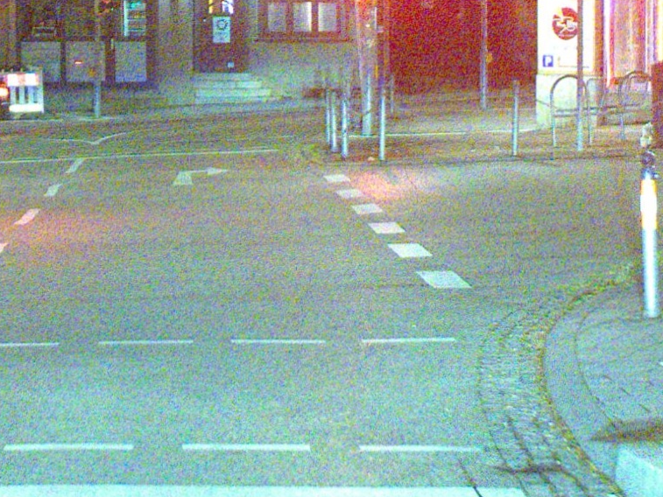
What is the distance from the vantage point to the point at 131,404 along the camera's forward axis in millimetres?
13424

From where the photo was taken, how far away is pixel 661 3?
50709mm

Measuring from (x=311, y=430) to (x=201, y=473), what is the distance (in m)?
1.36

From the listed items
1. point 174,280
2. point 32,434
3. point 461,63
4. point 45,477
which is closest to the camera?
point 45,477

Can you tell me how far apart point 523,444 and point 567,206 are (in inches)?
631

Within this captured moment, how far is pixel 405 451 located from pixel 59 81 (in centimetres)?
5520

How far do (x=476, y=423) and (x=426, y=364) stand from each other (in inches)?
86.0

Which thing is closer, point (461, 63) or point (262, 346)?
point (262, 346)

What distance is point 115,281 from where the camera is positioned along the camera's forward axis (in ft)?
67.9

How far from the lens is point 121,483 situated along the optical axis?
10.9 metres

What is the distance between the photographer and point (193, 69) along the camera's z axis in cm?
6917

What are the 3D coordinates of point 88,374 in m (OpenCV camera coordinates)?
(-1.18, 0.61, 14.54)

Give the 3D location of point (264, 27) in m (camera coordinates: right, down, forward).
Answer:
(-1.58, -5.16, 70.46)

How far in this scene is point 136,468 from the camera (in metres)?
11.5

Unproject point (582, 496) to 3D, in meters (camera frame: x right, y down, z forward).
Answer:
(0.91, 0.89, 10.96)

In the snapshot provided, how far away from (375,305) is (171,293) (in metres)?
1.77

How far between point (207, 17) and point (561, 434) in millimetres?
56901

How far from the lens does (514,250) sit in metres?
22.9

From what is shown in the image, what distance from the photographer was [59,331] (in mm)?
16946

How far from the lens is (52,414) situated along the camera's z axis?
13.1 m

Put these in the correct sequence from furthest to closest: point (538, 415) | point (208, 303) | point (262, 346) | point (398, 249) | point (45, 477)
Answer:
point (398, 249)
point (208, 303)
point (262, 346)
point (538, 415)
point (45, 477)

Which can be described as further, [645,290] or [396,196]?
[396,196]

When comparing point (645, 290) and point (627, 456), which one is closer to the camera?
point (627, 456)
